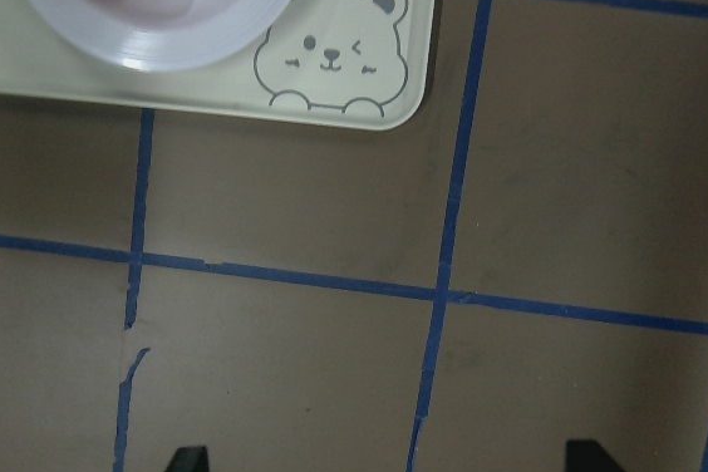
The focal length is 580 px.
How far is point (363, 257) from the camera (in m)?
0.460
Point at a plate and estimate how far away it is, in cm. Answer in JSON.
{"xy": [205, 0], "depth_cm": 43.3}
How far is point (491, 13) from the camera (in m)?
0.431
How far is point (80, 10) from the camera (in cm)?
43.6
